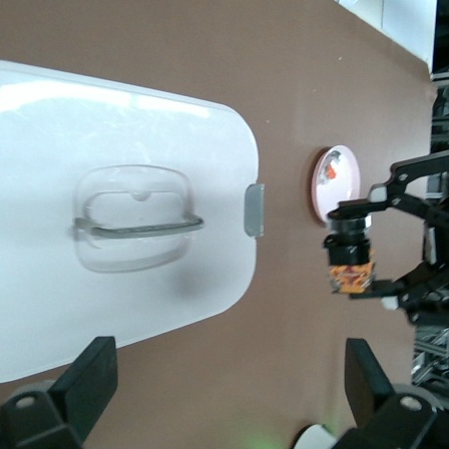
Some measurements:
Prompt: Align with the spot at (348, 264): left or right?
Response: right

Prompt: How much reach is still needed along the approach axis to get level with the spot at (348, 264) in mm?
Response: 150

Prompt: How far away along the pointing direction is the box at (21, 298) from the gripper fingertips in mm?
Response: 124

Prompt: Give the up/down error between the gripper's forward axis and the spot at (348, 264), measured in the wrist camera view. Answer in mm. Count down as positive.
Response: -8

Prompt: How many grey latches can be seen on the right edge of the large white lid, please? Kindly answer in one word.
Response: One

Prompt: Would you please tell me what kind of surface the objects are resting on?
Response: They are resting on a plain, smooth brown surface.

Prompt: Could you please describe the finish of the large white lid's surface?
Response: It is smooth and glossy, with bright light reflecting off it.

